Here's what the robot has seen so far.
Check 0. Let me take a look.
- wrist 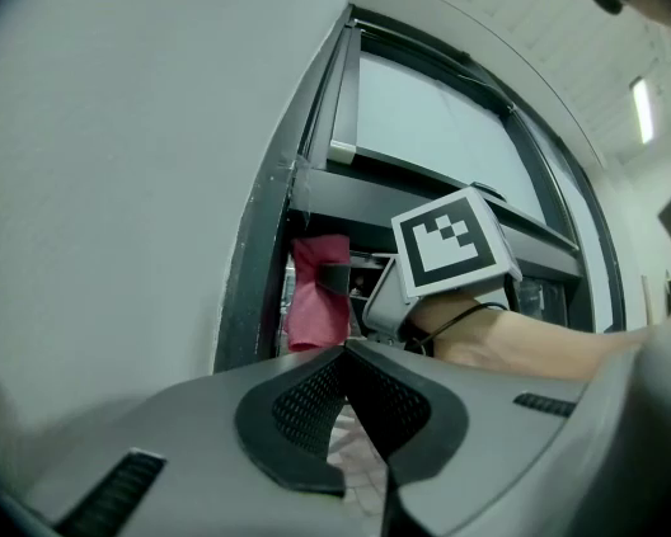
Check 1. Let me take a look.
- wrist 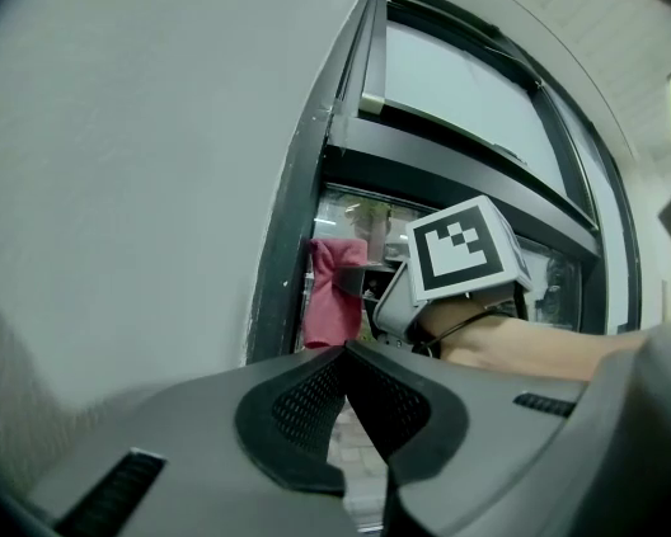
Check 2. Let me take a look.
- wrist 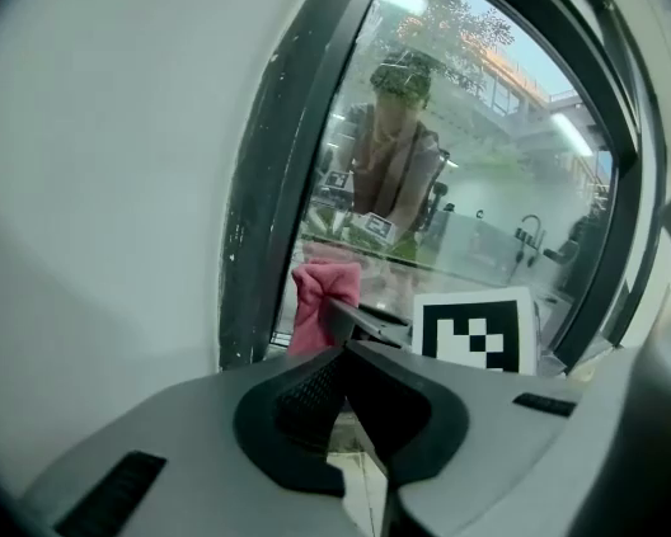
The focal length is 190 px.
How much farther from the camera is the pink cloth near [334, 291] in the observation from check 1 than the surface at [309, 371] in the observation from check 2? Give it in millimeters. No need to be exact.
155 mm

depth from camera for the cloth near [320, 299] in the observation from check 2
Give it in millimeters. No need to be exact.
201 mm

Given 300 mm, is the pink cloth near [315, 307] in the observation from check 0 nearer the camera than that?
yes

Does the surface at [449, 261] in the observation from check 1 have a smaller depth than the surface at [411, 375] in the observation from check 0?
no

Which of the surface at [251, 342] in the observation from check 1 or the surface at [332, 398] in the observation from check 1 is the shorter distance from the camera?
the surface at [332, 398] in the observation from check 1

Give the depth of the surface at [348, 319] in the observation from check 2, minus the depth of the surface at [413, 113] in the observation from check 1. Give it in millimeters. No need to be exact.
-42 mm

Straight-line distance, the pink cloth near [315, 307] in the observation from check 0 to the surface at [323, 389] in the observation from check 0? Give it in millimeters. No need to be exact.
131 mm

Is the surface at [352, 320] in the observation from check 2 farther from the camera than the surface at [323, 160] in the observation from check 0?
no

